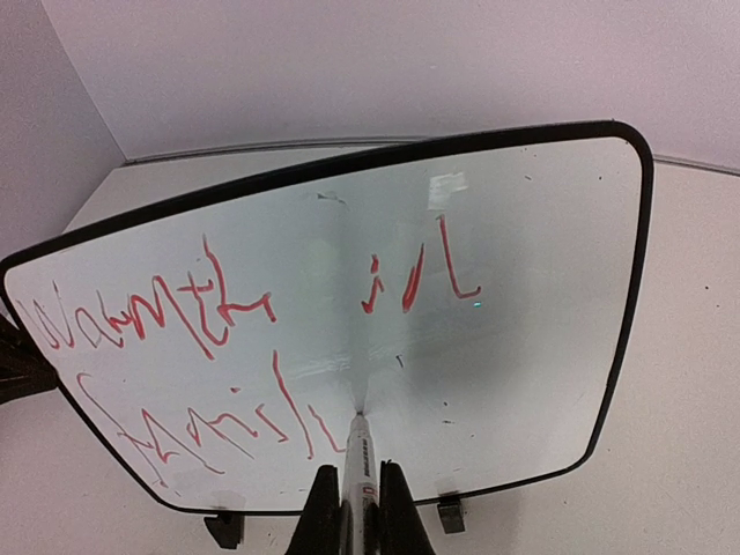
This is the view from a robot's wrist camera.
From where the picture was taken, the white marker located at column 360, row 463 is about 4.3 in away.
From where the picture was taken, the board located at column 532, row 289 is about 5.7 in away.
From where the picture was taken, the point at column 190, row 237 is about 5.3 in away.
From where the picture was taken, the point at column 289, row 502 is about 8.9 in away.
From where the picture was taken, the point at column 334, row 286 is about 5.7 in away.
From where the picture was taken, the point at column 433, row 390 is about 6.7 in away.
